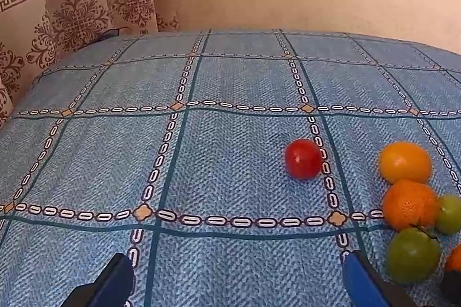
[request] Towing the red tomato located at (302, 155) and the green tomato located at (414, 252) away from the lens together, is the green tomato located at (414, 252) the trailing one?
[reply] Yes.
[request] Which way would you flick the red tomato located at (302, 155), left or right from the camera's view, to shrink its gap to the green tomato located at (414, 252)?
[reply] Right.
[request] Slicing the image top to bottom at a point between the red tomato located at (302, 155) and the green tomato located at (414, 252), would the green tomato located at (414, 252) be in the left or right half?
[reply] Right.
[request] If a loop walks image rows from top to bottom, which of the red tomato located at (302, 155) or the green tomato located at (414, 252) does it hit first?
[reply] The red tomato.
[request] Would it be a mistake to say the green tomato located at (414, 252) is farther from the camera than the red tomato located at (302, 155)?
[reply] Yes.
